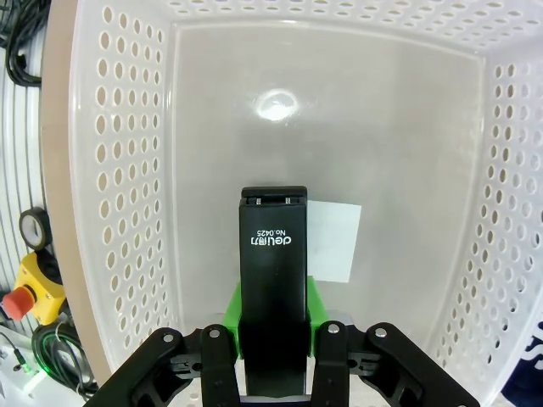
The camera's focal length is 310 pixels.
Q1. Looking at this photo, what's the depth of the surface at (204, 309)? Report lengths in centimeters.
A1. Roughly 19.8 centimeters from the viewpoint.

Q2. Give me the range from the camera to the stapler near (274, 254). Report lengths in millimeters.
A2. The stapler near (274, 254) sits about 114 millimeters away.

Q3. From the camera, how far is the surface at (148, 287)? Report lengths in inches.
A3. Somewhere near 6.4 inches.

